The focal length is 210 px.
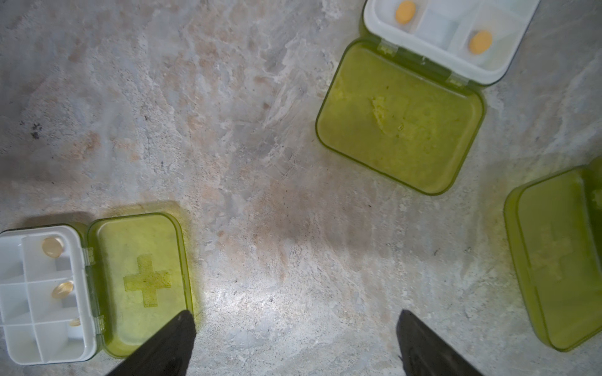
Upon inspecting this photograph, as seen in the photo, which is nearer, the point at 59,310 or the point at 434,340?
the point at 434,340

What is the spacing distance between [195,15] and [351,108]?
0.426 feet

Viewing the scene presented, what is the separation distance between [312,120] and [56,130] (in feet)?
0.644

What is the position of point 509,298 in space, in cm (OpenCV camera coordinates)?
(15.9, 6.7, 15.4)

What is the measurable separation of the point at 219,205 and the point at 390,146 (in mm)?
132

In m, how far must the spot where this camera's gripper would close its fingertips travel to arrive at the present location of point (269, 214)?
0.077

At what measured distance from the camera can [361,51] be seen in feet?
0.484

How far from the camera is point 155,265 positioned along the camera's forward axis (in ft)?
0.538

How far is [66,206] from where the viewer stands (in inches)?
6.51

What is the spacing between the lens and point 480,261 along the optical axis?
0.503 ft

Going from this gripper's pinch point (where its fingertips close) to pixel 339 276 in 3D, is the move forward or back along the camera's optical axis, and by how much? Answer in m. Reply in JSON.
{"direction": "forward", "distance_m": 0.063}

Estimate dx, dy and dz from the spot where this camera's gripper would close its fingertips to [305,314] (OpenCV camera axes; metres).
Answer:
(0.010, 0.031, 0.066)

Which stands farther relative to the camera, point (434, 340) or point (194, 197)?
point (194, 197)

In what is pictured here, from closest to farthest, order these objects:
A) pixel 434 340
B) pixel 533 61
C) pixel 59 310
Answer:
pixel 434 340 < pixel 533 61 < pixel 59 310

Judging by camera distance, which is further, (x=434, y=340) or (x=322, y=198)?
(x=322, y=198)

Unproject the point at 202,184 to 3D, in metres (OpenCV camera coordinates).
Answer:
(-0.068, -0.011, 0.160)

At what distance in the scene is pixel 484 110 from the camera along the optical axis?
0.143 metres

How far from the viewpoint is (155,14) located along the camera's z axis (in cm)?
15.5

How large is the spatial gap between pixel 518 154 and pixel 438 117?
6.1 centimetres

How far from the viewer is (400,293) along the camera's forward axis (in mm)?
157

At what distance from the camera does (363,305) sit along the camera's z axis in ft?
0.521

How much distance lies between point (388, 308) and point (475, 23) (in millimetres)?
196

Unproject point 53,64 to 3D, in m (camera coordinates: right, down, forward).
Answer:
(-0.180, -0.096, 0.160)

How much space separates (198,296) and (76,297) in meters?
0.100

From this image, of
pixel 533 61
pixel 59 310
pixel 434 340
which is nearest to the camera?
pixel 434 340

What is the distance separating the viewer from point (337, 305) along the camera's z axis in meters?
0.160

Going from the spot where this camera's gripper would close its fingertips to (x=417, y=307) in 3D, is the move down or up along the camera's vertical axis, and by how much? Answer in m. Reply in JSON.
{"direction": "down", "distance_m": 0.024}
